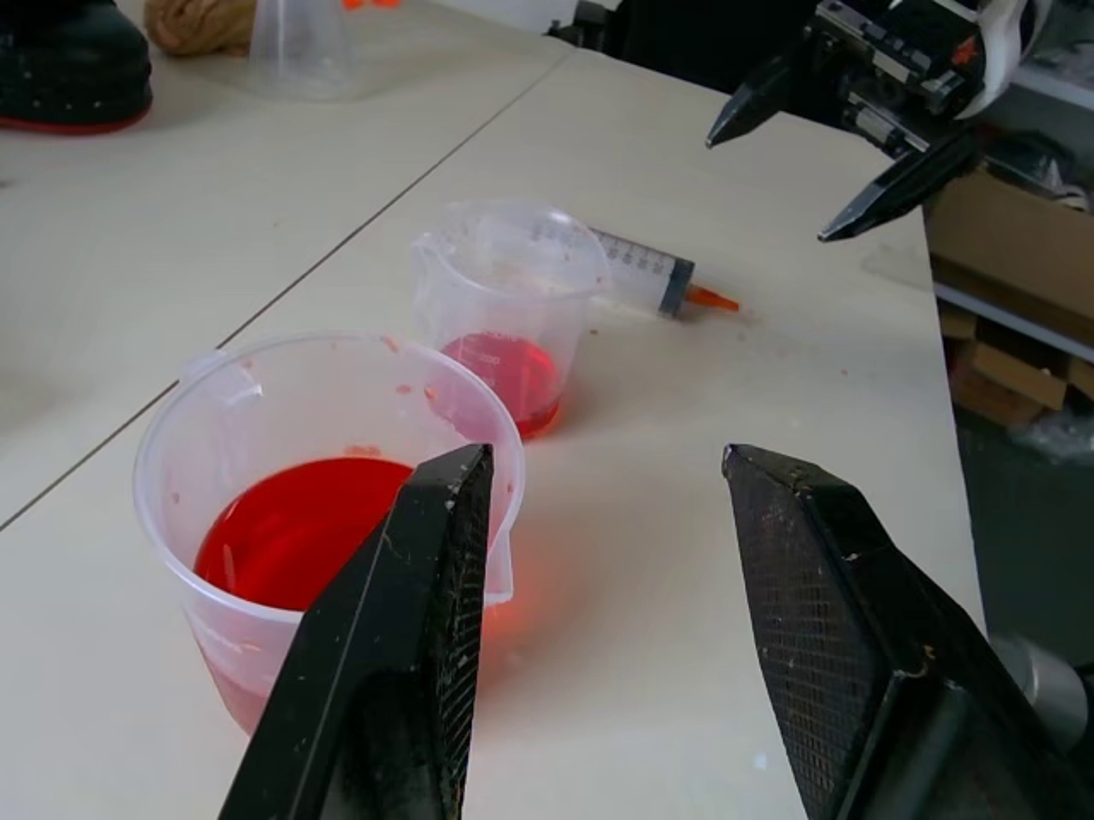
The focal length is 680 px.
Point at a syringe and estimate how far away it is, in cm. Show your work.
Location: (652, 281)
Edges: (651, 310), (670, 255)
Span in pixels = √((670 - 651)² + (310 - 255)²) = 58 px
True span ≈ 3.4 cm
Depth = focal length × true span / span in pixels = 680 × 3.4 / 58 = 39.9 cm
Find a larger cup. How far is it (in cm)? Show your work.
Location: (515, 272)
Edges: (442, 218), (575, 351)
Span in pixels = √((575 - 442)² + (351 - 218)²) = 188 px
True span ≈ 8.7 cm
Depth = focal length × true span / span in pixels = 680 × 8.7 / 188 = 31.5 cm
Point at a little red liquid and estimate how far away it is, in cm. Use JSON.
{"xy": [515, 366], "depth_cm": 29.8}
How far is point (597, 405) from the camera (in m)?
0.350
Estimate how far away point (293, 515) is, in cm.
22.3
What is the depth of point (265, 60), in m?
0.516
